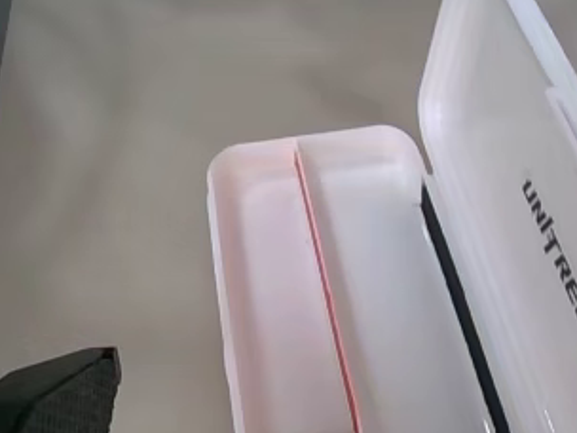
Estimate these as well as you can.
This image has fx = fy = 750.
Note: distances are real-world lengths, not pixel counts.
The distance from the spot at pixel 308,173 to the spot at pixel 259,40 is 98 mm.
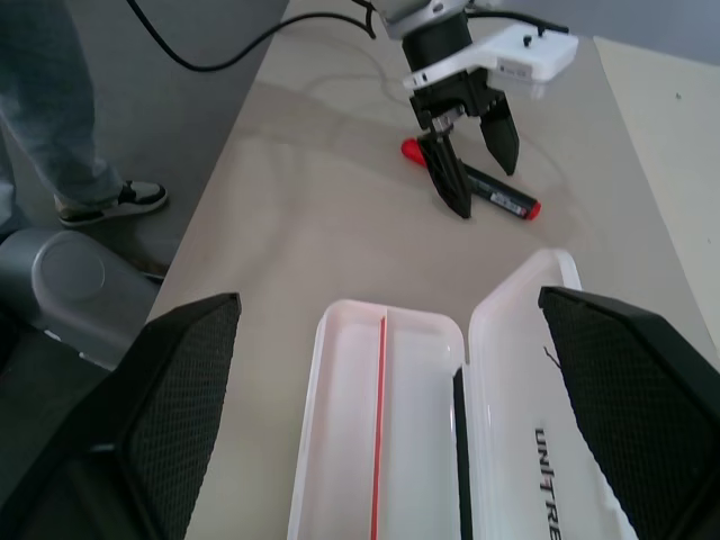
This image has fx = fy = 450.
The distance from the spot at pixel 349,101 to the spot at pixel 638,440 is 396 mm.
